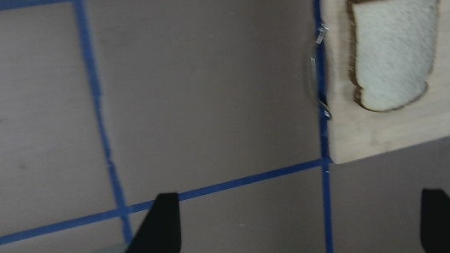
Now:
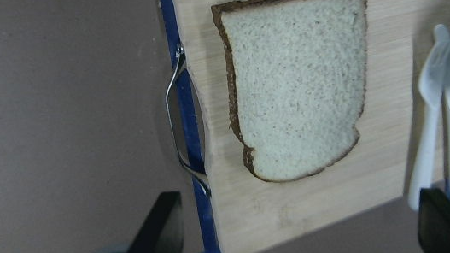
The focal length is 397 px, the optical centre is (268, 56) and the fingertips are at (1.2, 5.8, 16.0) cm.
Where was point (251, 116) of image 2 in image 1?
[363, 68]
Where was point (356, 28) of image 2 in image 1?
[431, 17]
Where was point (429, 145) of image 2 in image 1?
out of view
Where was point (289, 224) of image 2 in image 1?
[376, 144]
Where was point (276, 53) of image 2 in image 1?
[381, 30]
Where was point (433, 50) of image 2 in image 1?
out of view
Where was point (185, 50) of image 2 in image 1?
[328, 26]
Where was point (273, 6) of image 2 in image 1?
[382, 1]
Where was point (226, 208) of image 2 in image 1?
[340, 128]
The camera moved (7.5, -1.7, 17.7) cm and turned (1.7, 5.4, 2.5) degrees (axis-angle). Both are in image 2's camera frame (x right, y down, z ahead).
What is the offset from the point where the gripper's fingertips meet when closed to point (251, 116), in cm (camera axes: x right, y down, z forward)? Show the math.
Same point in image 1: (363, 68)
Lens distortion: small
With the camera's turn undone = (363, 68) rotated by (-1.7, -5.4, -2.5) degrees = (325, 76)
Shift in x = 325 - 251 = 74 px
Pixels from centre = 325 - 268 = 57 px
Depth = (focal length * move right - pixels from centre * move ahead) / shift = (397 * 7.5 - 57 * 17.7) / 74 = (2977.5 - 1008.9) / 74 = 1968.6 / 74 = 26.6 cm
Right of the camera = (x - centre x) * depth / focal length = (251 - 268) * 26.6 / 397 = -1.1 cm
Down from the camera = (y - centre y) * depth / focal length = (116 - 56) * 26.6 / 397 = 4.0 cm
From the fingertips = (right, down, depth) - fingertips = (-1.1, 4.0, 26.6) - (1.2, 5.8, 16.0) = (-2.3, -1.8, 10.6) cm
Would the fingertips close on that exact spot? no
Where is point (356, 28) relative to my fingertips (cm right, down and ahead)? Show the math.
Same point in image 1: (431, 17)
Lens distortion: small
With the camera's turn undone = (431, 17) rotated by (-1.7, -5.4, -2.5) degrees = (387, 24)
Shift in x = 387 - 356 = 31 px
Pixels from centre = 387 - 268 = 119 px
Depth = (focal length * move right - pixels from centre * move ahead) / shift = (397 * 7.5 - 119 * 17.7) / 31 = (2977.5 - 2106.3) / 31 = 871.2 / 31 = 28.1 cm
Right of the camera = (x - centre x) * depth / focal length = (356 - 268) * 28.1 / 397 = 6.2 cm
Down from the camera = (y - centre y) * depth / focal length = (28 - 56) * 28.1 / 397 = -2.0 cm
From the fingertips = (right, down, depth) - fingertips = (6.2, -2.0, 28.1) - (1.2, 5.8, 16.0) = (5.0, -7.8, 12.1) cm
Would the fingertips close on that exact spot? no
